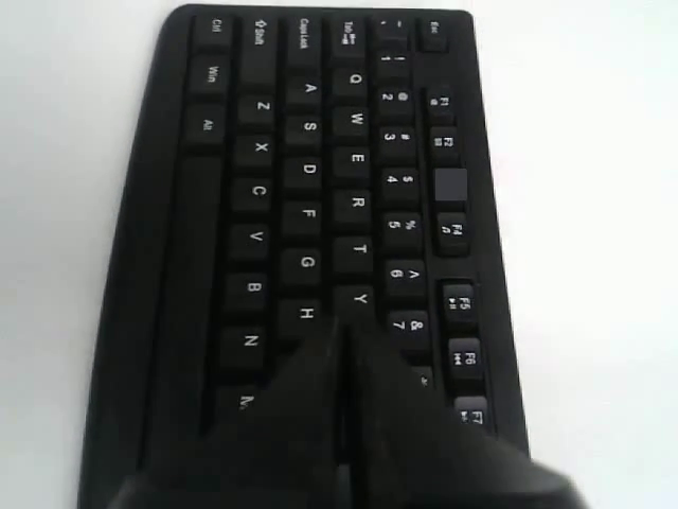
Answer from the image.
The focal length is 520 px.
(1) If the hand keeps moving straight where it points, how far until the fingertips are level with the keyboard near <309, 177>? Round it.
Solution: About 0.09 metres
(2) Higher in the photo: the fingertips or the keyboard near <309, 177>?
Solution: The keyboard near <309, 177>
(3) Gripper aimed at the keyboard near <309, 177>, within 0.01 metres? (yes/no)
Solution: No
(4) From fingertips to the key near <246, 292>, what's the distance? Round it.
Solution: About 0.07 metres
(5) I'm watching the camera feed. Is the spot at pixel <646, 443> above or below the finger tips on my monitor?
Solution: Below
